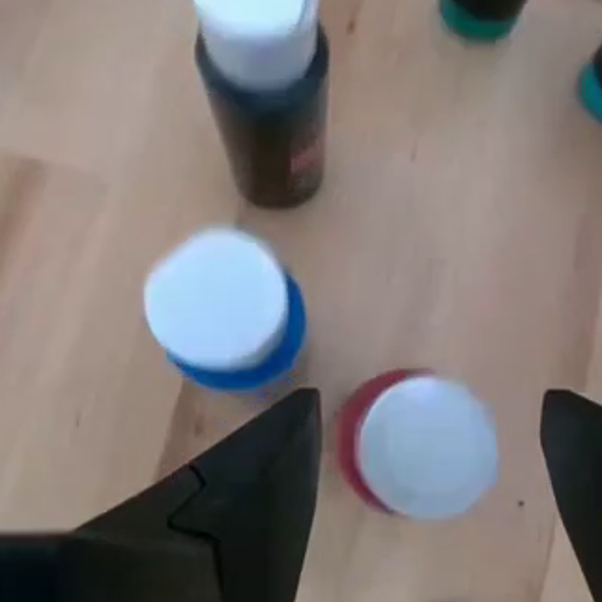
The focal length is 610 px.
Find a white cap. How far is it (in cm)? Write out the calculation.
Location: (215, 290)
Edges: (144, 299), (288, 299)
Apparent span = 288 - 144 = 144 px
Real span: about 2.5 cm
Depth = focal length * real span / apparent span = 610 * 2.5 / 144 = 10.6 cm
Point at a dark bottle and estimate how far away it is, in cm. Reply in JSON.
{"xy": [260, 51], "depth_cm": 12.8}
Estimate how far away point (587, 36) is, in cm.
24.6
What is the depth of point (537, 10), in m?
0.245
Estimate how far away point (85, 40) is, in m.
0.220
